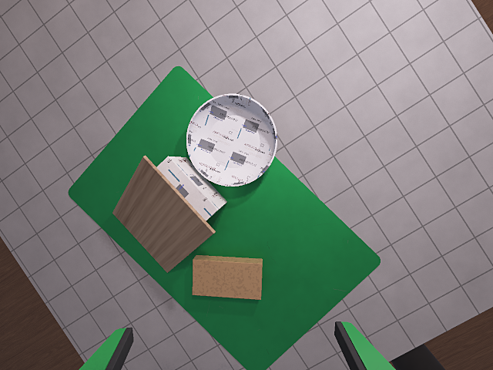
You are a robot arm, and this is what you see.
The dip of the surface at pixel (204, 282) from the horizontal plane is 0°.
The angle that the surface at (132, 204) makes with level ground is 34°.
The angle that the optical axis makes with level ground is 83°.
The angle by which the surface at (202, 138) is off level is 33°.
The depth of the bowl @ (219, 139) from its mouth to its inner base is 1.0 inches.
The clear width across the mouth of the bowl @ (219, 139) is 5.0 inches.
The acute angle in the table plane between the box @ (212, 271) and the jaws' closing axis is 2°.
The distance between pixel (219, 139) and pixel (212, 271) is 8.0 inches.
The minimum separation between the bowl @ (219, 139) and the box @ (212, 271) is 4.6 inches.
